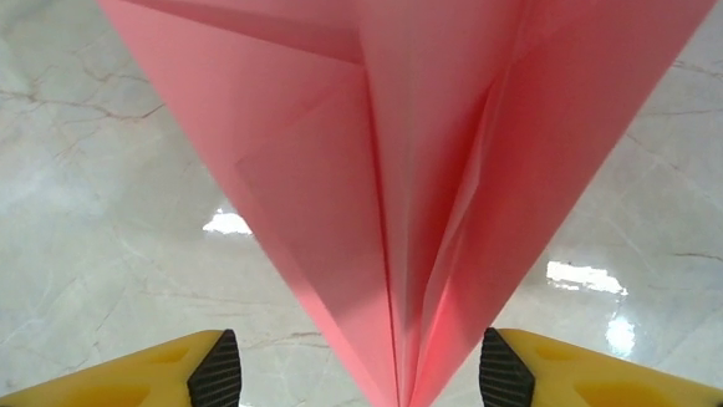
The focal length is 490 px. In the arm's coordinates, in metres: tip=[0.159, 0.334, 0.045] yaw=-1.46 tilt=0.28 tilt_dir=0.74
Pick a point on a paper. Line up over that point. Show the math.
Paper: at (402, 59)
Going straight down, the gripper lands at: (376, 290)
Gap right in the picture ≈ 0.006 m
Gap up in the picture ≈ 0.055 m
Picture right, in the arm's axes = (cos(yaw), sin(yaw)) = (cos(-1.46), sin(-1.46)) = (0.111, -0.994)
Picture up, in the arm's axes = (-sin(yaw), cos(yaw)) = (0.994, 0.111)
Move = gap right × picture right + gap up × picture up = 0.006 × (0.111, -0.994) + 0.055 × (0.994, 0.111) = (0.055, 0.000) m
New position = tip + move = (0.159, 0.334) + (0.055, 0.000) = (0.214, 0.334) m
Length of the move = √(0.055² + 0.000²) = 0.055 m
Already lined up (within 0.02 m)? 0.055 ≥ 0.02, so no
